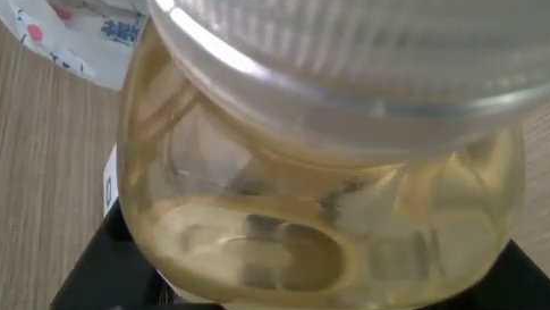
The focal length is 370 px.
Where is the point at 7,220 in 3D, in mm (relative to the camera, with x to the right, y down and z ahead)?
(-169, 42, 221)

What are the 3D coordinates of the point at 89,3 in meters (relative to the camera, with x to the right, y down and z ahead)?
(-0.169, -0.137, 0.319)

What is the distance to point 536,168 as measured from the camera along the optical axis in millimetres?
344

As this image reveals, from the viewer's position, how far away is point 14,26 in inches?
10.28

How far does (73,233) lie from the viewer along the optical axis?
23.6cm

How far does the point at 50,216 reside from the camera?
23.4cm

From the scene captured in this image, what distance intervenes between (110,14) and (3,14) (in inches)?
3.52

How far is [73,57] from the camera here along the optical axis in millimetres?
270

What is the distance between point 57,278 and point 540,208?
38.6 cm

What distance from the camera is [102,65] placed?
27.5 cm

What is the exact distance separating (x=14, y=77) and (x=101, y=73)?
6.5cm

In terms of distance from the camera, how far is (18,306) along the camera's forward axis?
20.5cm

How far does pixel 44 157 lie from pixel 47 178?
0.017 m

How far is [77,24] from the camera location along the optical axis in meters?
0.306

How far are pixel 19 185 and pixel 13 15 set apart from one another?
0.130 meters

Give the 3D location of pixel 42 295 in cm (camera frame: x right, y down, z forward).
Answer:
(-14.0, 8.5, 21.3)

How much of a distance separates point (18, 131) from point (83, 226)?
85 mm

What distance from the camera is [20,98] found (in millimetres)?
261
